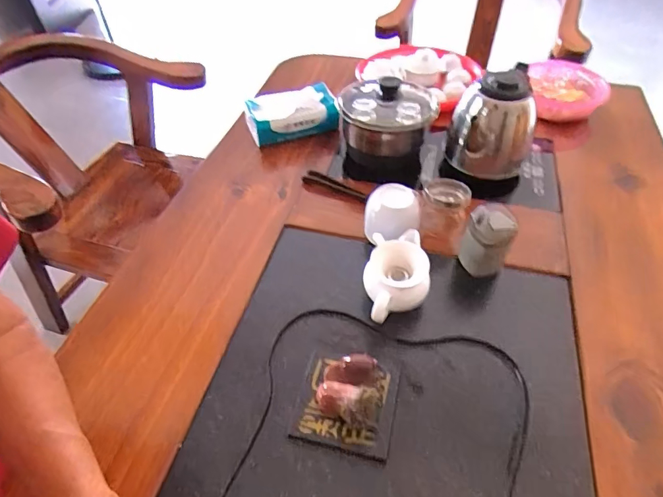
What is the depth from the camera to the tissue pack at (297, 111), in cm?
80.2
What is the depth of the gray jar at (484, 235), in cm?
56.4
